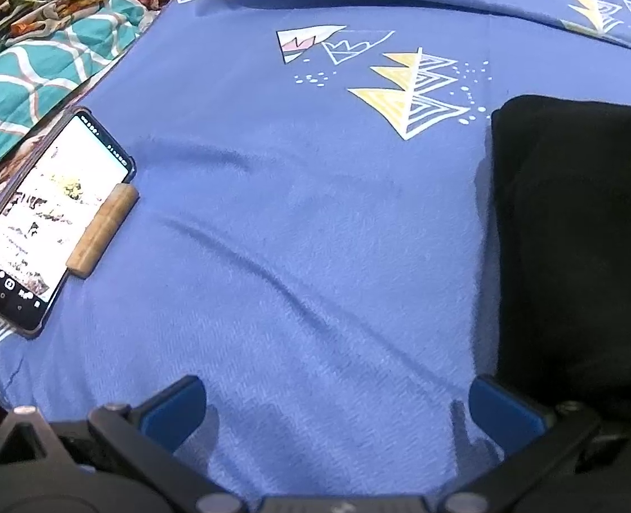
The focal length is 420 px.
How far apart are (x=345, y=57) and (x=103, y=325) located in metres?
0.310

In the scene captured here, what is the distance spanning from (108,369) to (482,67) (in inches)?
14.68

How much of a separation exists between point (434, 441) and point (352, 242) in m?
0.115

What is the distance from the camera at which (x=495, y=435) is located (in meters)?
0.113

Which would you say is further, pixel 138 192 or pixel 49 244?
pixel 138 192

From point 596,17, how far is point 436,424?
49.8cm

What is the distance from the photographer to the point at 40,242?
0.256 meters

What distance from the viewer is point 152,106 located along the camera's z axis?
15.14 inches

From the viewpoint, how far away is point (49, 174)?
25.8 centimetres

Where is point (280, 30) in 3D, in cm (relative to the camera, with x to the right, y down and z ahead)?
(-4.7, -27.5, 45.8)

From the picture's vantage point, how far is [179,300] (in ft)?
0.742

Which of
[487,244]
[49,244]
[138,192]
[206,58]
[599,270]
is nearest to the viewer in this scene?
[599,270]

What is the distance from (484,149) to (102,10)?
2.079 feet

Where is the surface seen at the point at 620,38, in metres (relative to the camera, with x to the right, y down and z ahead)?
(0.343, -0.261, 0.341)

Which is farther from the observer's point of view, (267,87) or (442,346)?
(267,87)

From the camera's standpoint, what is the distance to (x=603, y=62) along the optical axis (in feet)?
1.065

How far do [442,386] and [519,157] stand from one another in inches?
4.49

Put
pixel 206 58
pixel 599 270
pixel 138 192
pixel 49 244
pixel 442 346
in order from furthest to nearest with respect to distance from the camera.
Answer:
1. pixel 206 58
2. pixel 138 192
3. pixel 49 244
4. pixel 442 346
5. pixel 599 270

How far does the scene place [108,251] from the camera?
28.4 cm

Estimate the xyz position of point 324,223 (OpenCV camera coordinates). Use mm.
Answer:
(5, -19, 240)

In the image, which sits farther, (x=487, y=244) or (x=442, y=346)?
(x=487, y=244)

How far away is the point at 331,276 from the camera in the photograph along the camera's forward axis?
0.216 m

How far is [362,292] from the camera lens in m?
0.208
